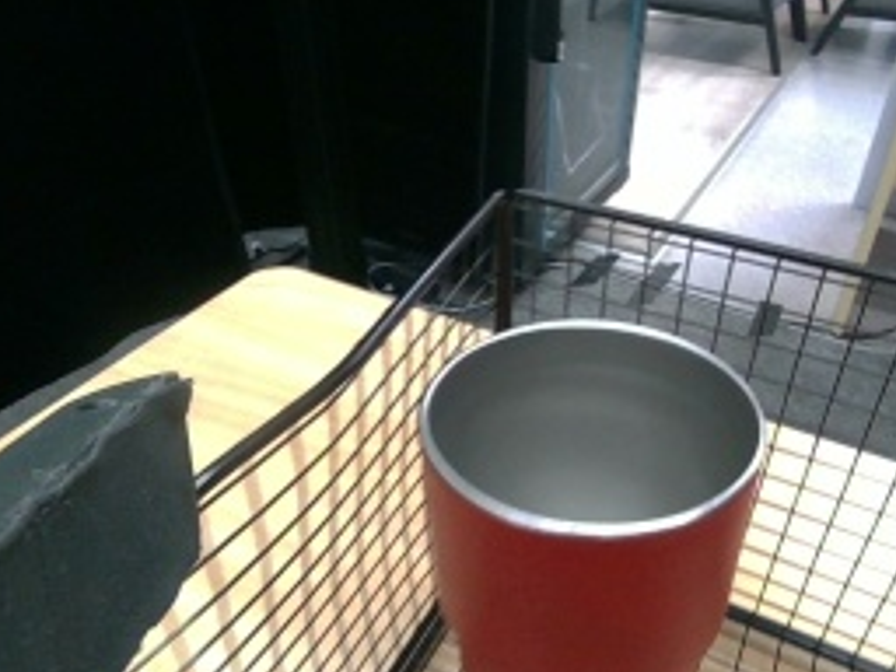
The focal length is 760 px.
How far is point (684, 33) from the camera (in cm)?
327.3
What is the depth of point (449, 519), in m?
0.18
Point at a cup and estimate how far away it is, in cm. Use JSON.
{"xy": [593, 428], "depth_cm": 22.7}
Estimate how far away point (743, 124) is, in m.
2.42
